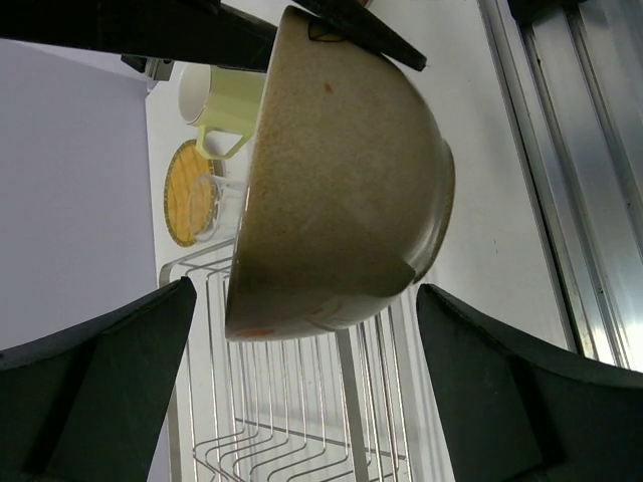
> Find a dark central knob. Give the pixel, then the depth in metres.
Can't see any dark central knob
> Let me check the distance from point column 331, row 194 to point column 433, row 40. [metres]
About 0.331 metres
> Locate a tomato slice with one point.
Not in view
